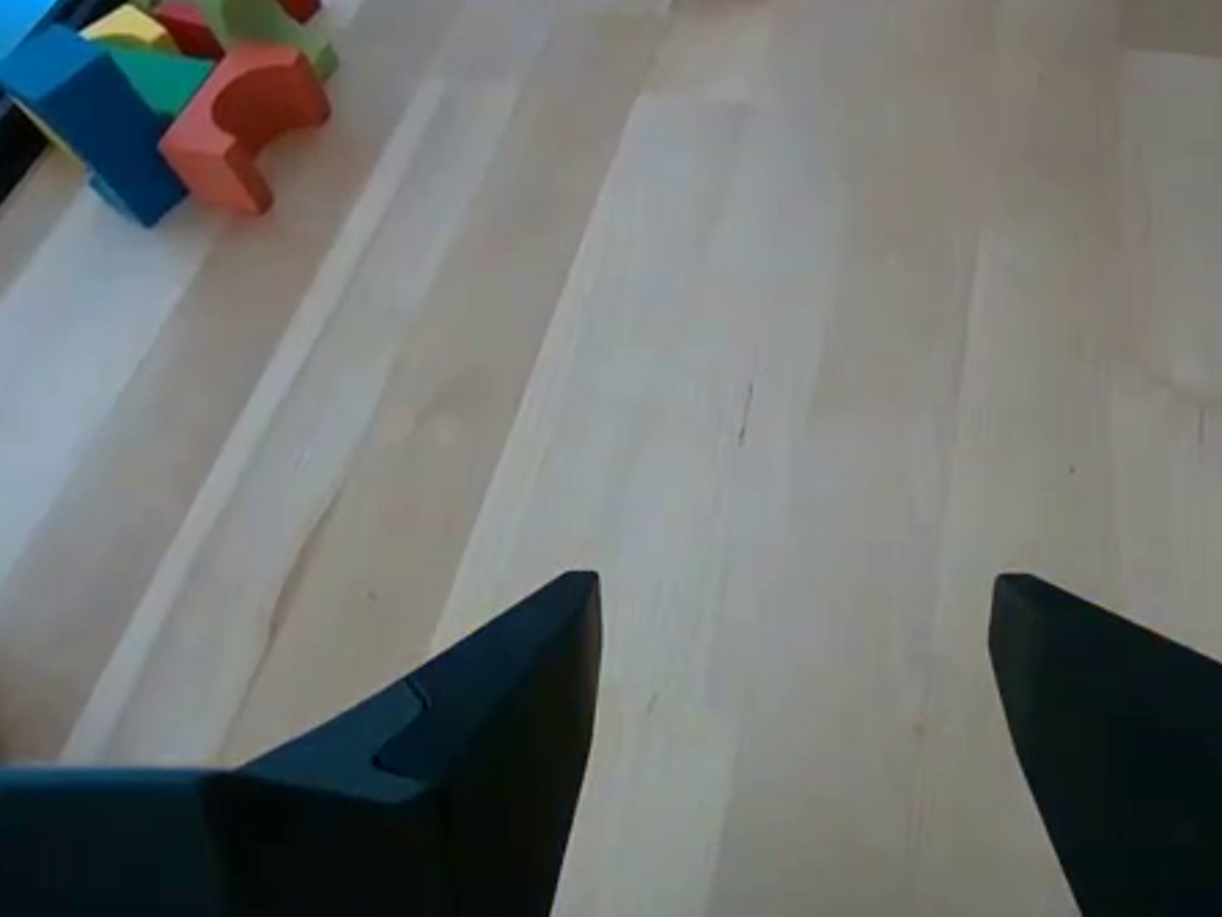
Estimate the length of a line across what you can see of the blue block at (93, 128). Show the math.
True span: about 2.9 cm
Endpoints: (72, 148), (133, 92)
Span in the image = sqrt((133 - 72)^2 + (148 - 92)^2) = 83 px
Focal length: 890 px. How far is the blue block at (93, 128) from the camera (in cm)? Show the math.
Distance from the camera = focal length * true span / span in the image = 890 * 2.9 / 83 = 31.1 cm
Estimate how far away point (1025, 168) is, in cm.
32.9
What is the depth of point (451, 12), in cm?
39.2
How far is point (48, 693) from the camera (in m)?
0.258
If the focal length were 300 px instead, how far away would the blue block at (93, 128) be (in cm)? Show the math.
Distance from the camera = focal length * true span / span in the image = 300 * 2.9 / 83 = 10.5 cm
